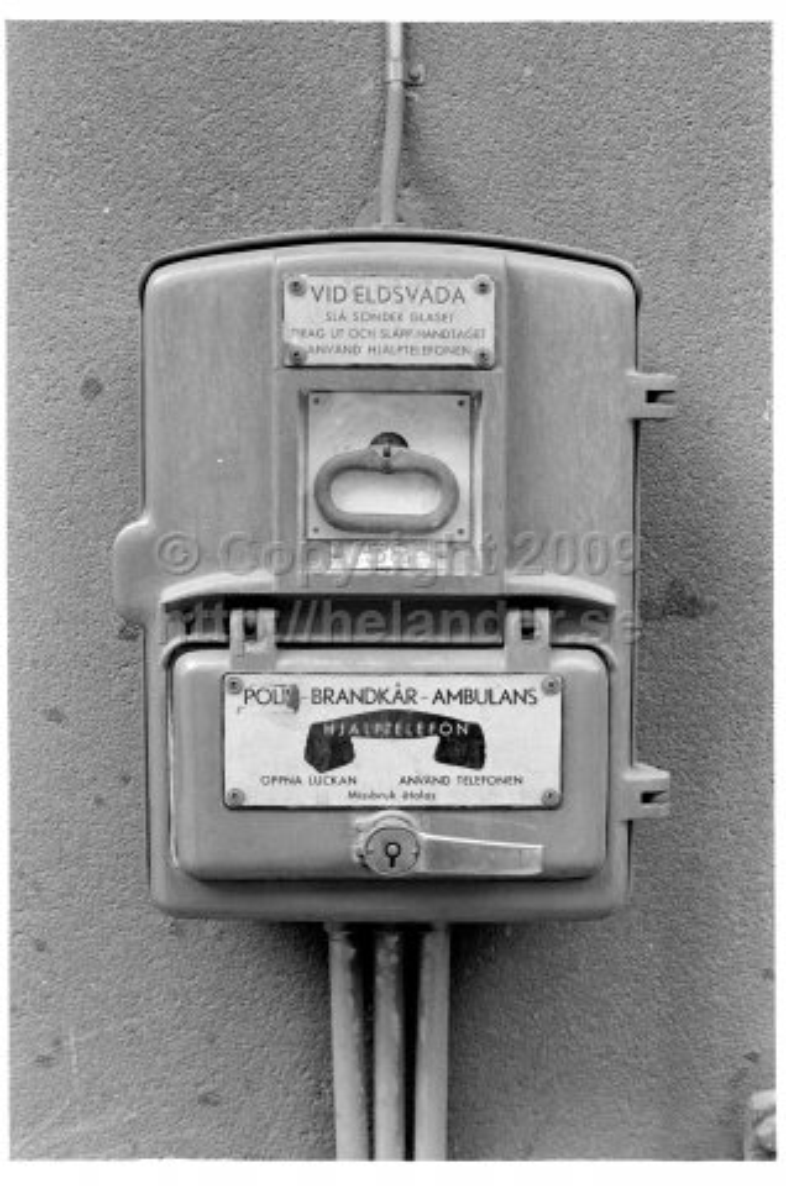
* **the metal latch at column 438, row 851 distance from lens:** 111 centimetres
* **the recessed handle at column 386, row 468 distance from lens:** 112 centimetres
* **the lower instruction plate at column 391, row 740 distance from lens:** 112 centimetres
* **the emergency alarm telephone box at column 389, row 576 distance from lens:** 112 centimetres
